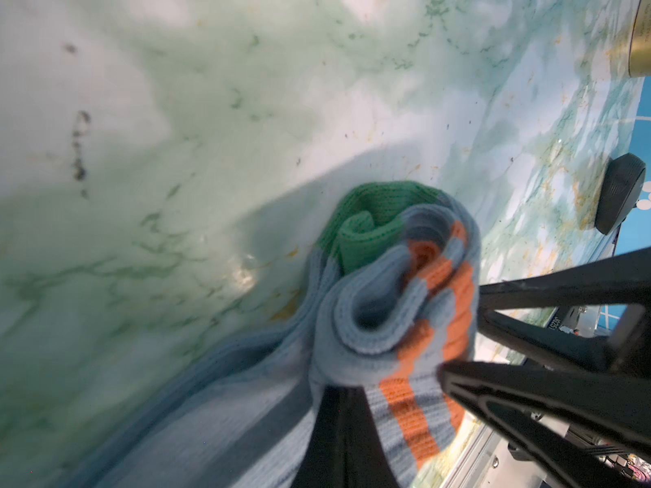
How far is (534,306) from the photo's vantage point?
0.100 m

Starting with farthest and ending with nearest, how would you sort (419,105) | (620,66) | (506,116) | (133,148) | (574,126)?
1. (620,66)
2. (574,126)
3. (506,116)
4. (419,105)
5. (133,148)

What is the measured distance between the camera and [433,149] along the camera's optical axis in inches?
4.37

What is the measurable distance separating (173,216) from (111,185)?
0.012 metres

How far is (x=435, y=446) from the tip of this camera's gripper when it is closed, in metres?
0.047

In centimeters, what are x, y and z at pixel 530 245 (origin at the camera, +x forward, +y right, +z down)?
(20.9, 16.4, 0.1)

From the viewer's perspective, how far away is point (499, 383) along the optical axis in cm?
8.2

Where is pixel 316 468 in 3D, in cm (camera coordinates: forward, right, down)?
(6.0, -0.2, 4.4)

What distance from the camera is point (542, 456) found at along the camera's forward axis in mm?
86

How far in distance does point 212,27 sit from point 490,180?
146 millimetres

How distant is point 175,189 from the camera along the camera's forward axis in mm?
63

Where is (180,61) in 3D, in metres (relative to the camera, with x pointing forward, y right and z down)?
(0.057, -0.030, -0.036)

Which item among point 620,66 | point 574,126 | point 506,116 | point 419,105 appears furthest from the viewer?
point 620,66

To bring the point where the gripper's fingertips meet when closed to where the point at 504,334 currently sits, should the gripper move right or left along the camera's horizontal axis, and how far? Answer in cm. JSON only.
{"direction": "right", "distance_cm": 7.2}

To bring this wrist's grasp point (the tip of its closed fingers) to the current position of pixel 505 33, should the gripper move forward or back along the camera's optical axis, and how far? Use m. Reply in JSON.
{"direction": "forward", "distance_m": 0.022}

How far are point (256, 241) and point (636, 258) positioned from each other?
0.127 meters

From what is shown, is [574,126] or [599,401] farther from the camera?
[574,126]

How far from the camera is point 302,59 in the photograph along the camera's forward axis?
0.071m

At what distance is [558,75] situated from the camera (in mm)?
164

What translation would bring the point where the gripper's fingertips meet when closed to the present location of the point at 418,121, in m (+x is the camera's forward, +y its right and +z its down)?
(0.005, 0.031, -0.089)

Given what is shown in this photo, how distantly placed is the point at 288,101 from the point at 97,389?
7.8cm

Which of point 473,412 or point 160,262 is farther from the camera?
point 473,412

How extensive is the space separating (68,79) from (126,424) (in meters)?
0.072

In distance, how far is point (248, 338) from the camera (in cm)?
8.4

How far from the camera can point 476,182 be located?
137 millimetres

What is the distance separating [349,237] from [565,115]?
216 millimetres
